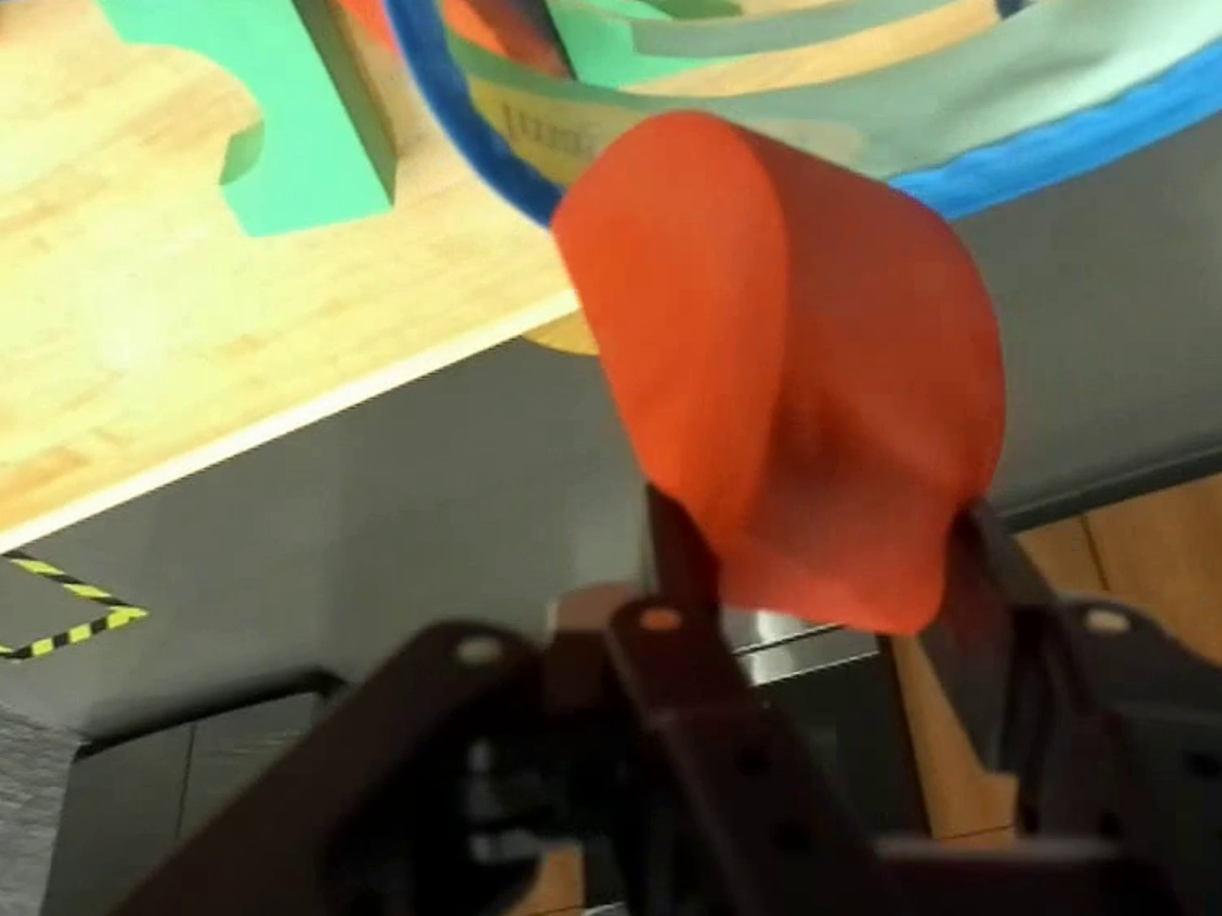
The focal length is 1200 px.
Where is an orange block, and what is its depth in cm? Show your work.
Pixel: (777, 283)
Edge pixels: (718, 118), (904, 632)
Apparent size = sqrt((904 - 718)**2 + (632 - 118)**2) = 547 px
True size ~ 7.7 cm
Distance = focal length * true size / apparent size = 1200 * 7.7 / 547 = 16.9 cm
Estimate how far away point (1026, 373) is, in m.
2.091
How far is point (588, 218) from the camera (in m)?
0.185
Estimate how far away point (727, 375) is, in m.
0.158
